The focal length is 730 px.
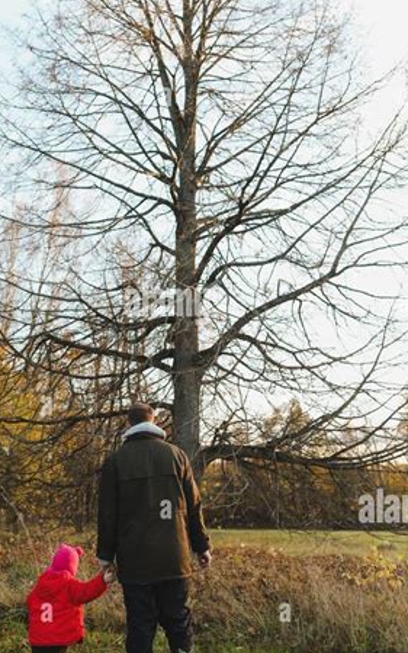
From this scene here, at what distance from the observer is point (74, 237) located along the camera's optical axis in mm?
8962

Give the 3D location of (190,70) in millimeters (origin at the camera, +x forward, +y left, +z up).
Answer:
(9778, 180, 3414)

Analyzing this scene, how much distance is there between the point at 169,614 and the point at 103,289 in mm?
4617

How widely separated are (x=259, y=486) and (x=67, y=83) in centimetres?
557

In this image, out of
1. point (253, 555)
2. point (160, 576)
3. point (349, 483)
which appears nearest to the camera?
point (160, 576)

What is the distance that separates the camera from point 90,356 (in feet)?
29.8

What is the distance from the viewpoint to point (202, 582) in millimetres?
7539

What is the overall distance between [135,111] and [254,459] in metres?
4.70

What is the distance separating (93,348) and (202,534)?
4.12 m

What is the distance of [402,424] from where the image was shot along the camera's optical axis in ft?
26.3

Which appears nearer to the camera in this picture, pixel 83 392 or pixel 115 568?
pixel 115 568

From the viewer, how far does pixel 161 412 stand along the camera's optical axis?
30.9ft

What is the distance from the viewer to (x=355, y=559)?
10.3 metres

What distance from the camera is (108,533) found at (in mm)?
4833

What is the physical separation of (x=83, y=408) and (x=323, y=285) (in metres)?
3.22

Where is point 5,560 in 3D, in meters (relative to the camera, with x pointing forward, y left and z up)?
(9.75, 2.72, -3.20)

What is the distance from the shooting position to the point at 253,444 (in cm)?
866

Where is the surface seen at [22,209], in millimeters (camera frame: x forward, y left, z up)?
(8966, 2257, 1450)

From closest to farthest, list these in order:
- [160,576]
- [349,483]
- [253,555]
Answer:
[160,576] < [349,483] < [253,555]

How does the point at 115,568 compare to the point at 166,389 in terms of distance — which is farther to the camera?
the point at 166,389

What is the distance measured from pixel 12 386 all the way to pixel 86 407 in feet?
3.13

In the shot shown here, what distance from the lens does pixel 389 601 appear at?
6301 millimetres
